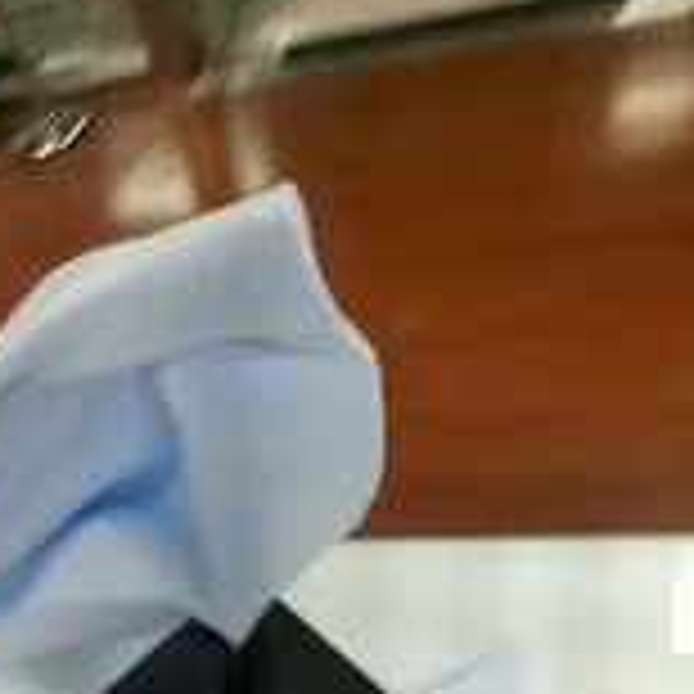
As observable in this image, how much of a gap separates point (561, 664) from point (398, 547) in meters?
0.15

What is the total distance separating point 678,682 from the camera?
0.69 m

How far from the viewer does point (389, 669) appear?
72.3 centimetres

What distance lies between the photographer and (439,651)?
2.390ft

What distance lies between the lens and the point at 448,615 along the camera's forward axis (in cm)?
74.8

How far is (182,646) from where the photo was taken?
0.16 metres

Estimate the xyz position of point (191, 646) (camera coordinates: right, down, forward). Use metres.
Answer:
(-0.024, 0.048, 0.160)

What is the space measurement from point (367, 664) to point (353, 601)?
53mm

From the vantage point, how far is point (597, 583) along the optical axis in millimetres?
751

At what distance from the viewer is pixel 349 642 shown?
0.74 metres

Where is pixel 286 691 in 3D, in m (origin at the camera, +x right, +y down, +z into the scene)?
(-0.009, 0.051, 0.149)

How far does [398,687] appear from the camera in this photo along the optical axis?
2.337 ft

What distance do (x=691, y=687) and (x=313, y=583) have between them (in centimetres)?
26.9

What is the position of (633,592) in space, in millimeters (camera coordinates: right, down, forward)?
(200, 173, 742)

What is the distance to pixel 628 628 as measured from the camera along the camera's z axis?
0.72 metres
